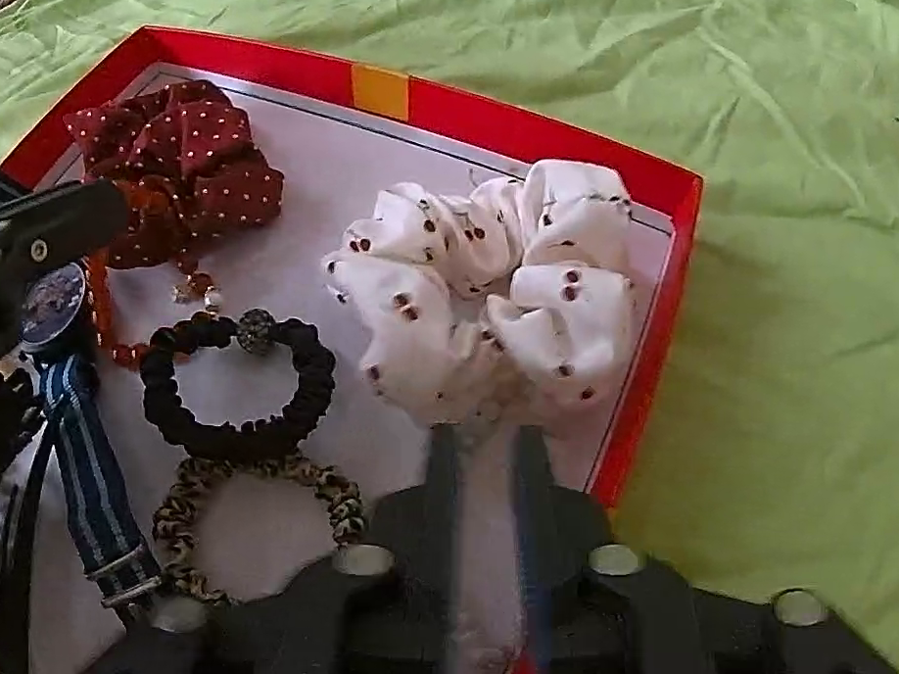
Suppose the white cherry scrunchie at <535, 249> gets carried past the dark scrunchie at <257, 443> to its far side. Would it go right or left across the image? left
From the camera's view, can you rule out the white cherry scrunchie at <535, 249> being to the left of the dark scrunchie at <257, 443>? yes
